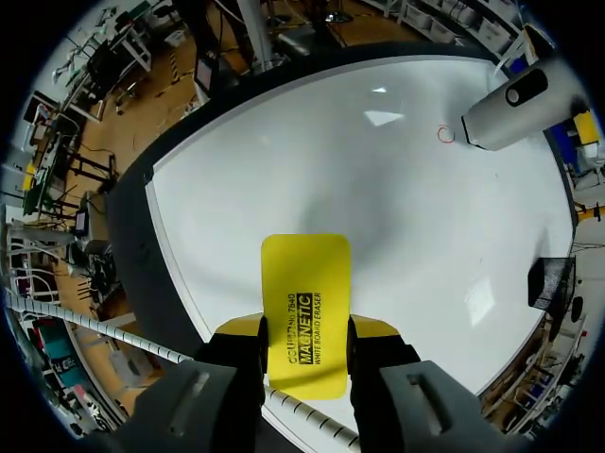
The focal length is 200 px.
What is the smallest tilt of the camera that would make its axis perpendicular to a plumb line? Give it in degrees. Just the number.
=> 83
